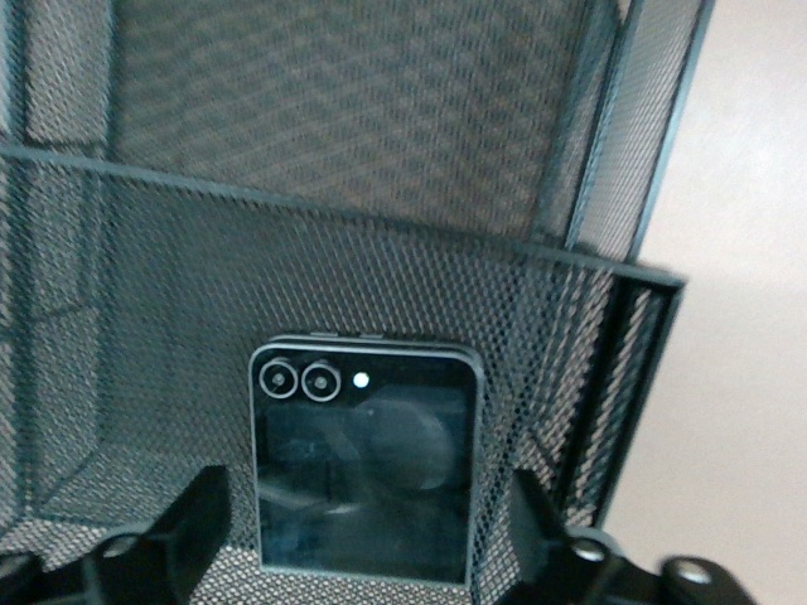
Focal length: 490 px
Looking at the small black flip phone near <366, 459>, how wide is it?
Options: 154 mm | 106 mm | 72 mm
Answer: 72 mm
